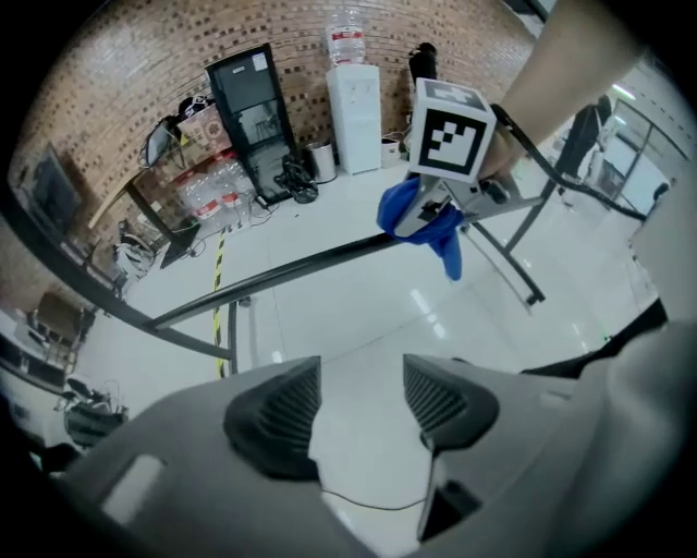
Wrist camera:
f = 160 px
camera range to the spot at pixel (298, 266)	23.6 cm
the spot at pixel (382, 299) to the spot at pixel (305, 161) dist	109.3 cm
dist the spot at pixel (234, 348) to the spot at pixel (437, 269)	79.2 cm
